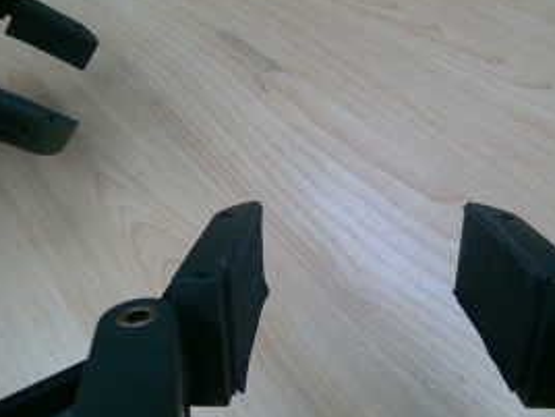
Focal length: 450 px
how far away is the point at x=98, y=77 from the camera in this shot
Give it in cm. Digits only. 31
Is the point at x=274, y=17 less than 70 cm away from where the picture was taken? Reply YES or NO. YES
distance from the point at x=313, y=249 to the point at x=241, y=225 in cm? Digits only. 12
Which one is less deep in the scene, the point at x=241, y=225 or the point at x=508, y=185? point at x=241, y=225
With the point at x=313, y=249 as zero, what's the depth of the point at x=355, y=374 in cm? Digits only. -3
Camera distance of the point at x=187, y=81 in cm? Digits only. 29
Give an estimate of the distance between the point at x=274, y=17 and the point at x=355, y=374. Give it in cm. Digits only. 25
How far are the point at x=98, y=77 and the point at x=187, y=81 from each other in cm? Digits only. 6
